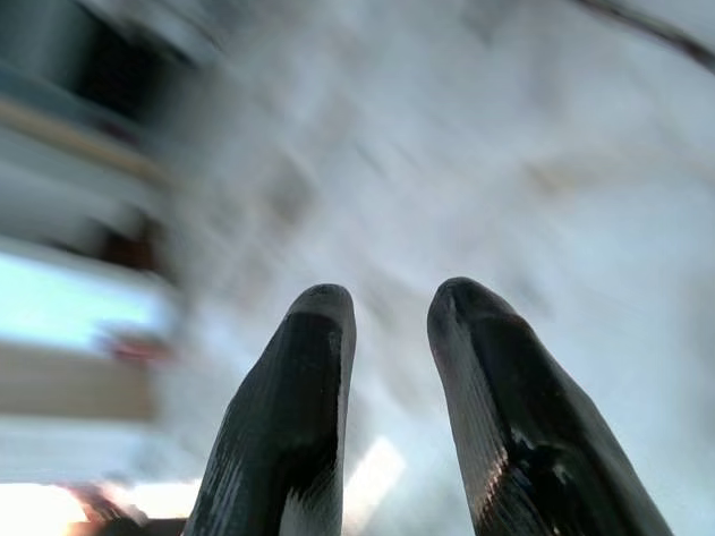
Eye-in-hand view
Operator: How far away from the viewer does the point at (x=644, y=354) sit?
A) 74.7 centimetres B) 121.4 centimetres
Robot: A) 74.7 centimetres
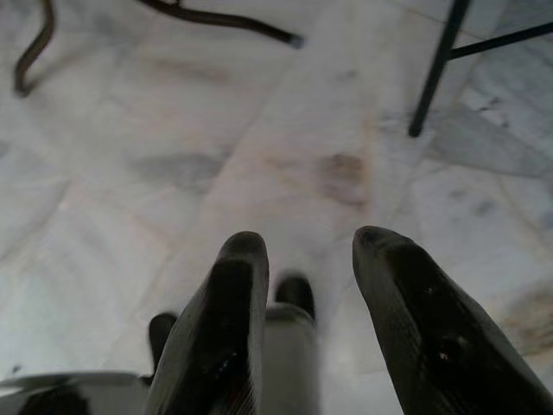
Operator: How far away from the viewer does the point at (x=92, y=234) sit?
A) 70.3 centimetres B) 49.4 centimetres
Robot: A) 70.3 centimetres
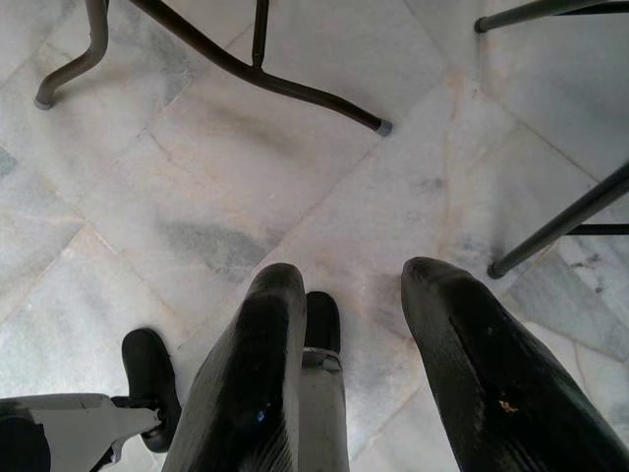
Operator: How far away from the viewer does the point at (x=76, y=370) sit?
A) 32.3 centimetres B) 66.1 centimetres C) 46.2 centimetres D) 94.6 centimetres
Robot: B) 66.1 centimetres
